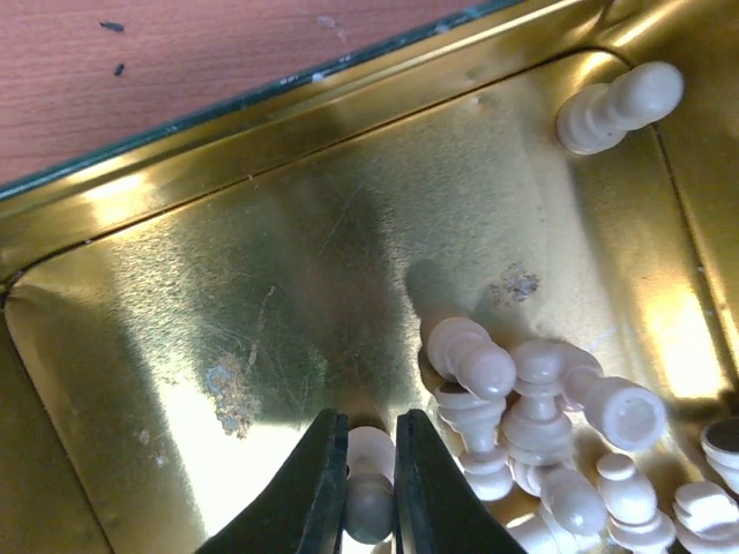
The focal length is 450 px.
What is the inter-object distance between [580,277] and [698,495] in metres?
0.062

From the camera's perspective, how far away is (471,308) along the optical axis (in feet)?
0.379

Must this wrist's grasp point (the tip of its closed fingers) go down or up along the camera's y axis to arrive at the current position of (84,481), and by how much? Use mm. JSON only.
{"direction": "down", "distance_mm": 20}

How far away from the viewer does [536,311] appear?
0.116 metres

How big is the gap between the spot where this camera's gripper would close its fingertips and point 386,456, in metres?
0.008

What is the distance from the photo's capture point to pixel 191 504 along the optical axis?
0.377 feet

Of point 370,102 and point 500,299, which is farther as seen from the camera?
point 500,299

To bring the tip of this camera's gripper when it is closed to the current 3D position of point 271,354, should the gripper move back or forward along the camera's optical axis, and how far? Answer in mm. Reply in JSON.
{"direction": "forward", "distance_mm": 18}

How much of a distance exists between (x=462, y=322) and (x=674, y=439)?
69 mm

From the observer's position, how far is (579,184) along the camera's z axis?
11.4cm

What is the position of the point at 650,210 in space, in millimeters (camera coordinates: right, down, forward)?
(73, -17, 116)

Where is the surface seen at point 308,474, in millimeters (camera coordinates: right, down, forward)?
(-9, 29, 65)

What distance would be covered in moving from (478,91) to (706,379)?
0.098 m

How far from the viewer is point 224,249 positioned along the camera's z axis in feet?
0.364

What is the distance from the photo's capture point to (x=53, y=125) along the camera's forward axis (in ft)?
0.356

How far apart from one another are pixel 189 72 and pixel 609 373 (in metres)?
0.132

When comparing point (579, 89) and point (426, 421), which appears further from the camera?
point (579, 89)

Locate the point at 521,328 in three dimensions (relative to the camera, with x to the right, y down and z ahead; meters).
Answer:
(0.039, 0.014, 0.117)

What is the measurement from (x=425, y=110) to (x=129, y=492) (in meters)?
0.121

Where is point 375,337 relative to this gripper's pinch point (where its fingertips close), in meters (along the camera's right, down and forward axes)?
(0.000, -0.017, 0.019)

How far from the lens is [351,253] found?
11.3 cm

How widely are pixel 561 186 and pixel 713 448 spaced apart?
0.076m

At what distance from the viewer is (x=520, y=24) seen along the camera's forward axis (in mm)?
72

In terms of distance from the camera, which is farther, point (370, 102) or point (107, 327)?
point (107, 327)

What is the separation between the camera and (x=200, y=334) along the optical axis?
0.367ft
